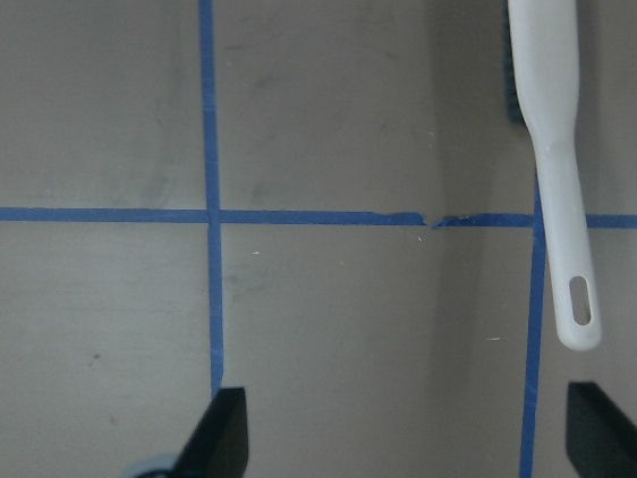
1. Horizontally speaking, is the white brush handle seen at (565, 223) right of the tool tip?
Yes
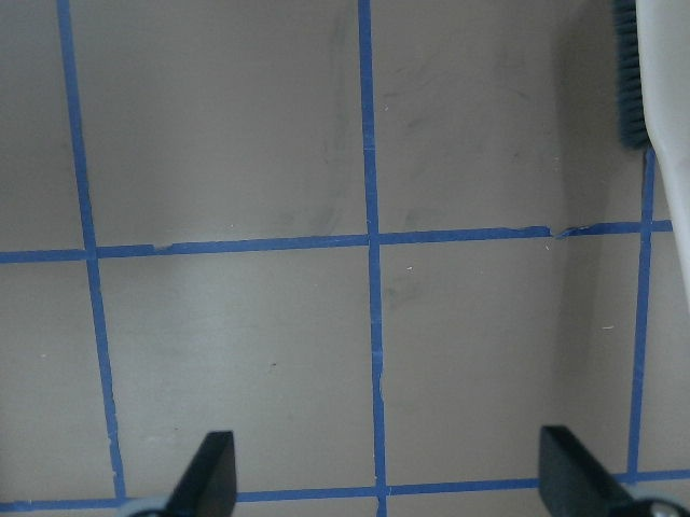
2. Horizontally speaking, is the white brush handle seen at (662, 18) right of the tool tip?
Yes
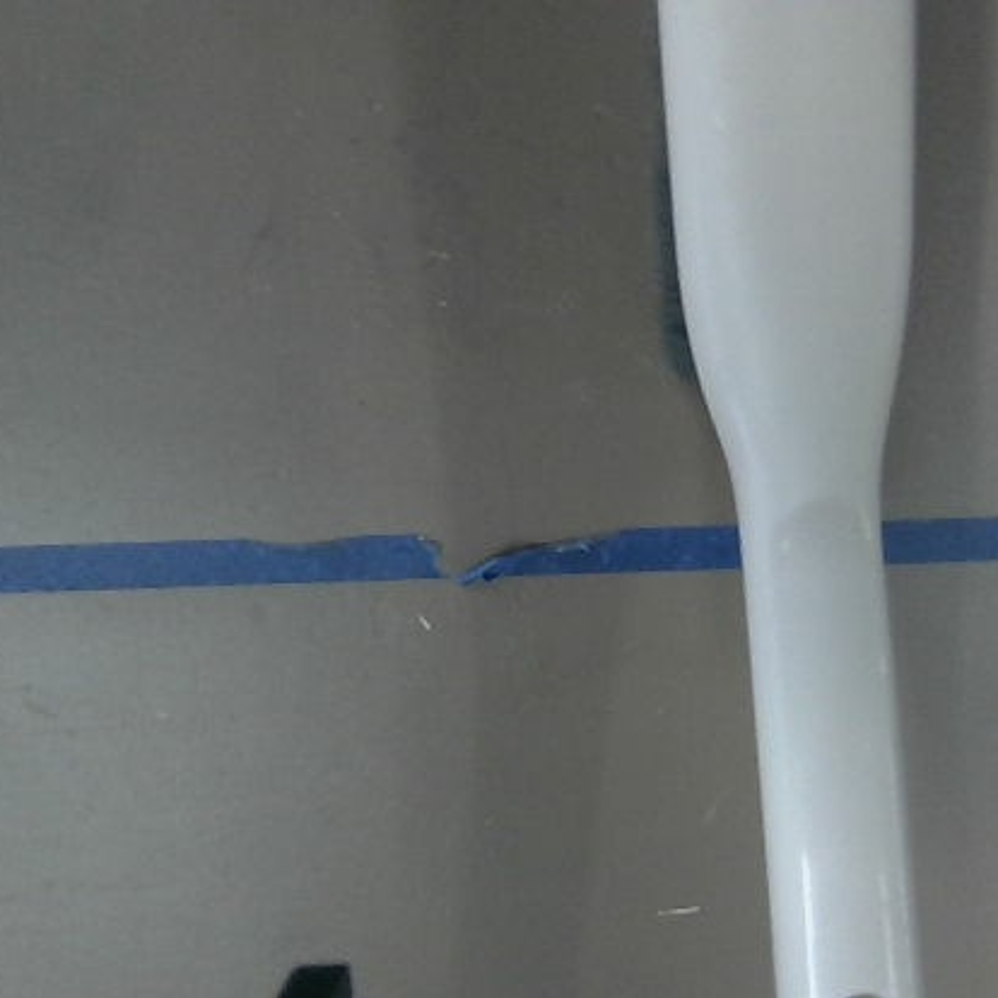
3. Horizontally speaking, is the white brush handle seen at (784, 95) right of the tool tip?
Yes
